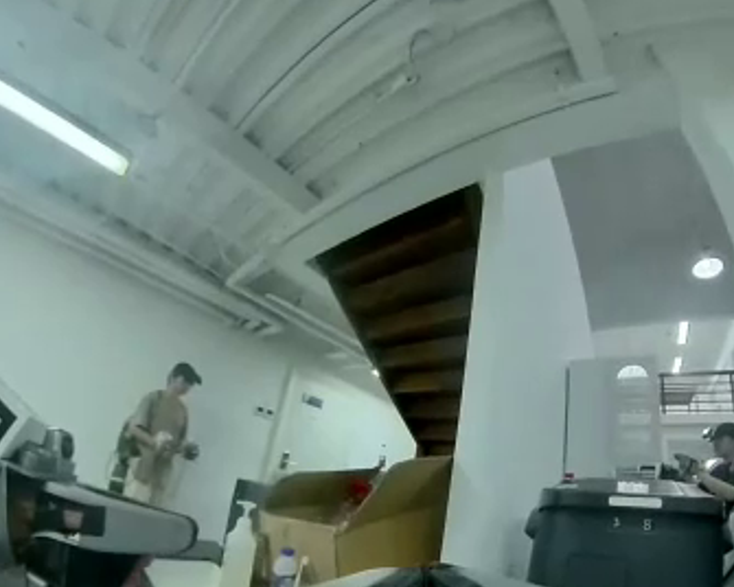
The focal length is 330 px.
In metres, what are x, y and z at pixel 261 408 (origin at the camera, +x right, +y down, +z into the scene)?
(-1.114, 1.124, 3.247)

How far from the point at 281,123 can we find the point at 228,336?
213.2 centimetres

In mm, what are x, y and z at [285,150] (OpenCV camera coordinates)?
(-480, -845, 1993)

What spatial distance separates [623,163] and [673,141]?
719mm

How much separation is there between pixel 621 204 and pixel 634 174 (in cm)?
55.7

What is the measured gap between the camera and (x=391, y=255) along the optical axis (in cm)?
222.8

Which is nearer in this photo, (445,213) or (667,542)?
(667,542)

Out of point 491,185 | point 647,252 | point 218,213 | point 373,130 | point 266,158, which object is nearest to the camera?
point 491,185

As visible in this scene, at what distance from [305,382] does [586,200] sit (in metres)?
4.624

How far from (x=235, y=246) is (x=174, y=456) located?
1.744 meters

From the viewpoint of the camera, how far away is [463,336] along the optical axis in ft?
7.353

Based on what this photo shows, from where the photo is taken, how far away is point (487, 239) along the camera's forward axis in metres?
1.295

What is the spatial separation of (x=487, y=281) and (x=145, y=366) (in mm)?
2850

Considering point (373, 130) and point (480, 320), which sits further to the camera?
point (373, 130)

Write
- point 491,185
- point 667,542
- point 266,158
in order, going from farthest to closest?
point 266,158
point 491,185
point 667,542

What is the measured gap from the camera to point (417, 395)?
2.594 m

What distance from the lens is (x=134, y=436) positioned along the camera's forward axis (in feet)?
6.361

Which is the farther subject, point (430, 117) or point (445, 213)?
point (445, 213)

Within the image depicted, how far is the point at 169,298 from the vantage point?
9.797ft

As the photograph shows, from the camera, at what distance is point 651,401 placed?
136.4cm

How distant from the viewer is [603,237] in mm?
4656

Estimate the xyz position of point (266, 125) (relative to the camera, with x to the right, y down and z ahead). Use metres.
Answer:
(-0.571, -0.946, 1.879)

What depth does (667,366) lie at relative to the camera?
475.1 centimetres
